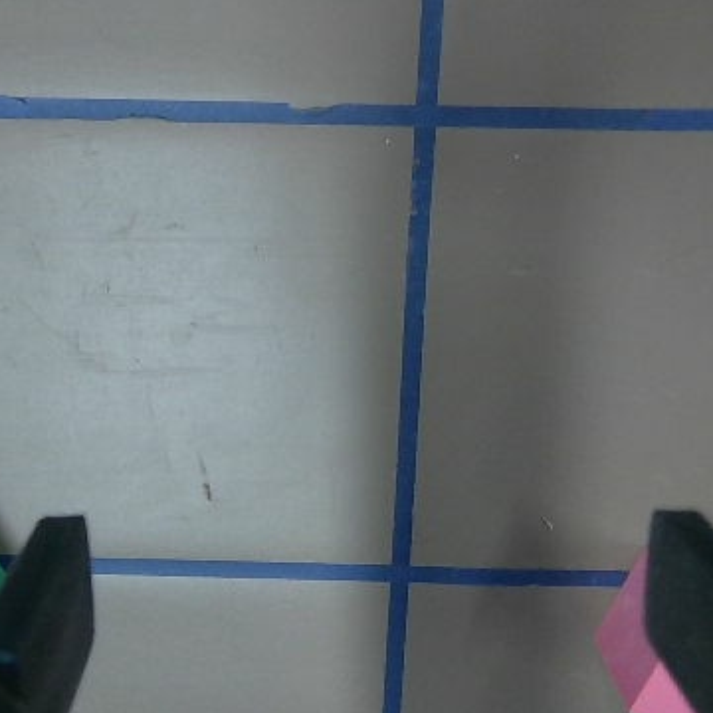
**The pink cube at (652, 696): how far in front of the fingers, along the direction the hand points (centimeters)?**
24.9

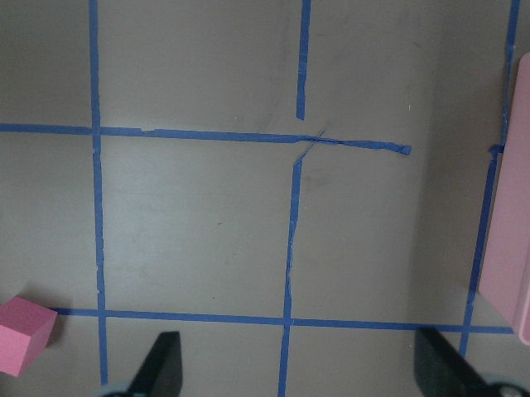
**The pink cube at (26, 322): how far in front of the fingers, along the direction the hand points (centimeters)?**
29.3

